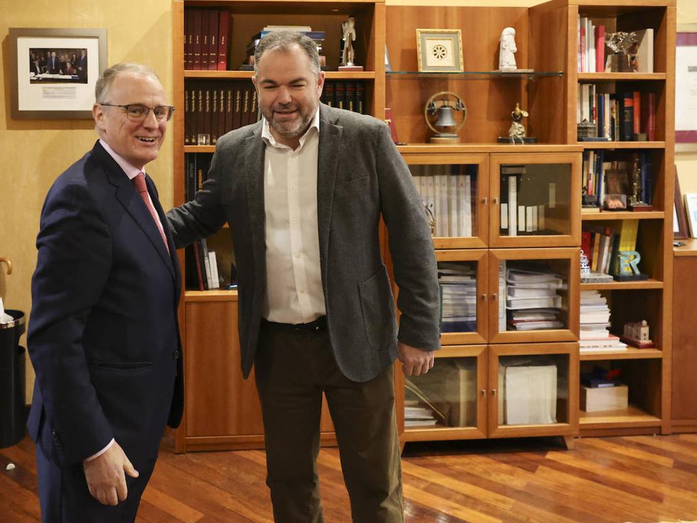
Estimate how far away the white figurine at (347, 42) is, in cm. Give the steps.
Edge pixels: (349, 17), (348, 67)
Real span ≈ 24.3 cm
Apparent span = √((349 - 348)² + (67 - 17)²) = 50 px
Focal length ≈ 770 px
Distance from the camera = focal length · real span / apparent span = 770 · 24.3 / 50 = 374.2 cm
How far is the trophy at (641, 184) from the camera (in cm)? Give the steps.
Edge pixels: (642, 151), (640, 208)
Real span ≈ 29.0 cm
Apparent span = √((642 - 640)² + (208 - 151)²) = 57 px
Distance from the camera = focal length · real span / apparent span = 770 · 29.0 / 57 = 391.8 cm
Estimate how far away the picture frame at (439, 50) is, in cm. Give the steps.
Edge pixels: (416, 50), (462, 50)
Real span ≈ 23.0 cm
Apparent span = 462 - 416 = 46 px
Distance from the camera = focal length · real span / apparent span = 770 · 23.0 / 46 = 385.0 cm
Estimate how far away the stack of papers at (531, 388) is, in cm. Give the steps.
Edge pixels: (527, 359), (527, 425)
Real span ≈ 32.1 cm
Apparent span = 425 - 359 = 66 px
Distance from the camera = focal length · real span / apparent span = 770 · 32.1 / 66 = 374.5 cm
